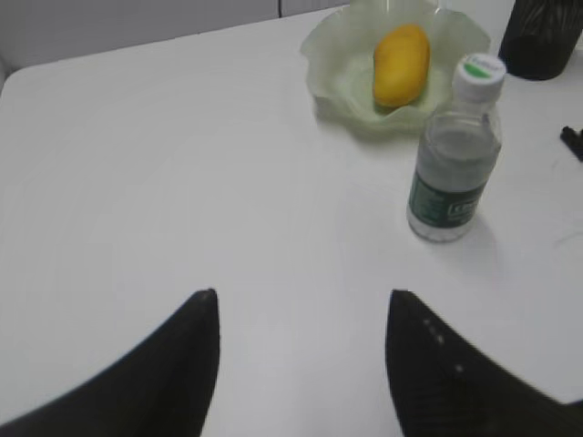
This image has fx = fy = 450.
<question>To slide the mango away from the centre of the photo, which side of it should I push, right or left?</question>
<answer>left</answer>
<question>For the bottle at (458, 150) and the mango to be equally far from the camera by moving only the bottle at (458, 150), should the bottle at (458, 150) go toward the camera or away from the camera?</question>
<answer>away from the camera</answer>
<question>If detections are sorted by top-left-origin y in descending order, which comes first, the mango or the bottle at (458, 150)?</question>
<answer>the bottle</answer>
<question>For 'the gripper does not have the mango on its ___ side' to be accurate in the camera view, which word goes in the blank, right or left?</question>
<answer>left</answer>
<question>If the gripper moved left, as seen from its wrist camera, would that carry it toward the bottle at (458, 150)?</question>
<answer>no</answer>
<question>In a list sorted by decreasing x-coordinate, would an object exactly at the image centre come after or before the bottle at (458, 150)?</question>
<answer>after</answer>
